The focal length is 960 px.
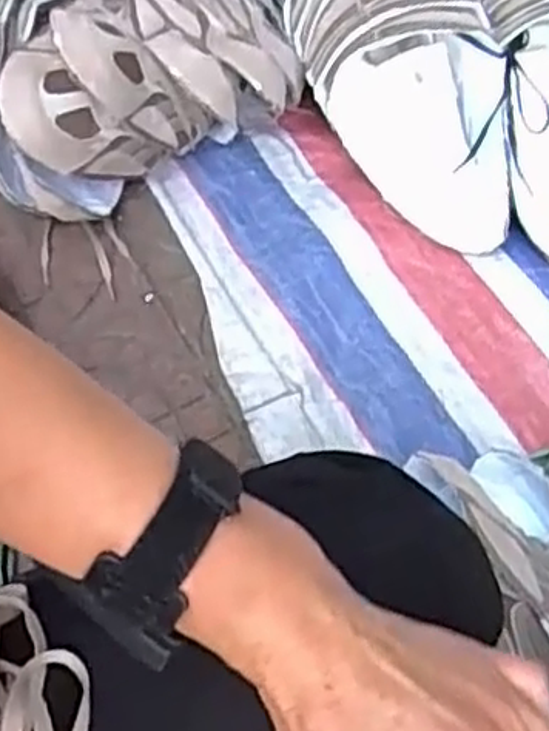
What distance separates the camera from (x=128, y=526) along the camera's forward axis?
325 mm

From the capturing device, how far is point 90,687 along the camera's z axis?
41.6cm

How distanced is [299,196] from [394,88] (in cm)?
15.4

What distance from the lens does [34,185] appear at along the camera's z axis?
89.6cm

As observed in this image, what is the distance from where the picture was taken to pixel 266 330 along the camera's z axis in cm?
90.6

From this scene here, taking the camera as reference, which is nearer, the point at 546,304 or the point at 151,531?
the point at 151,531

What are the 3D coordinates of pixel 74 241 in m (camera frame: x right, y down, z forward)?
(-0.195, -0.122, 0.945)

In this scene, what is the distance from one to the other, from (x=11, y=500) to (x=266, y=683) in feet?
0.352

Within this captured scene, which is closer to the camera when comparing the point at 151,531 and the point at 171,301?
the point at 151,531

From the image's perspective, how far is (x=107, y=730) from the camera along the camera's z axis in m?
0.413

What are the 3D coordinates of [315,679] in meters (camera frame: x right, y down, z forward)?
(0.014, 0.106, 0.334)

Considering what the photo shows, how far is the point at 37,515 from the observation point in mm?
325

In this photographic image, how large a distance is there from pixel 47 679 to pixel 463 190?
621mm

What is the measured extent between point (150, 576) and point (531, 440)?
0.616m

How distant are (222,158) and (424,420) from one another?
351 millimetres

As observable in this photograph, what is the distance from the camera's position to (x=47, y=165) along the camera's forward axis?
2.865 ft

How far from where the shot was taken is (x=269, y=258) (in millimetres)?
946

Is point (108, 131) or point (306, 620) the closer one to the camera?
point (306, 620)

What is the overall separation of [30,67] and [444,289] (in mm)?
437

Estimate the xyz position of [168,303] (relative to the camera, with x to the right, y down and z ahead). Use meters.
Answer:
(-0.102, -0.061, 0.937)

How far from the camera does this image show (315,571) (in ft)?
1.159
